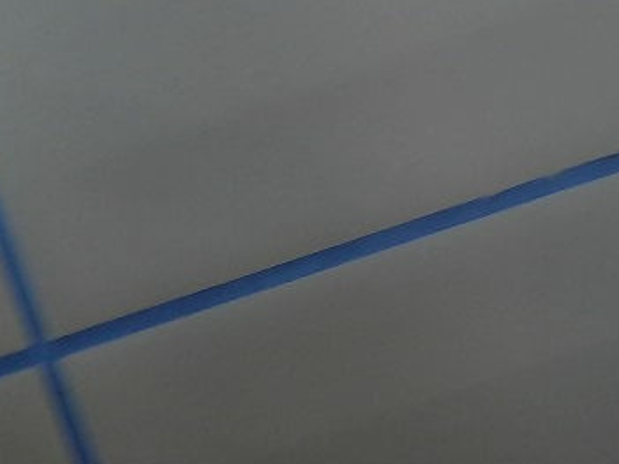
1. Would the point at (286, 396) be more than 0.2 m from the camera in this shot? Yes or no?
yes
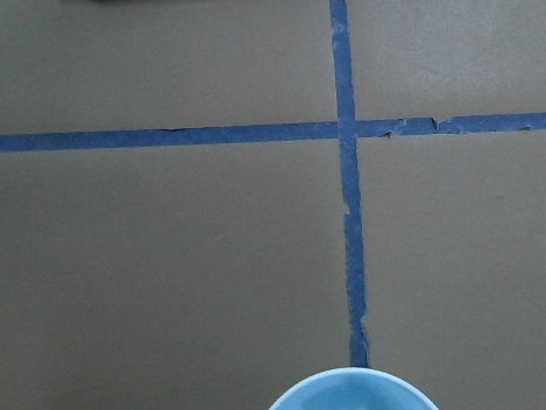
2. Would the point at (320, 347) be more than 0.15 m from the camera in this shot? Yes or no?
yes
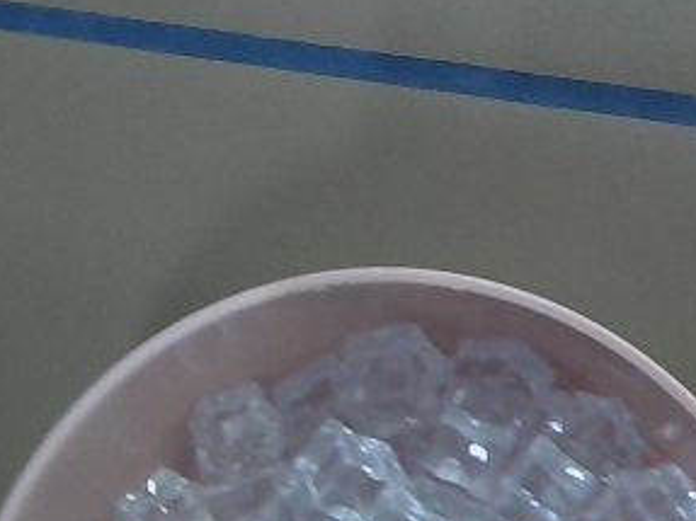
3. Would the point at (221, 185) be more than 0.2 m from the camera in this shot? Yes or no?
yes
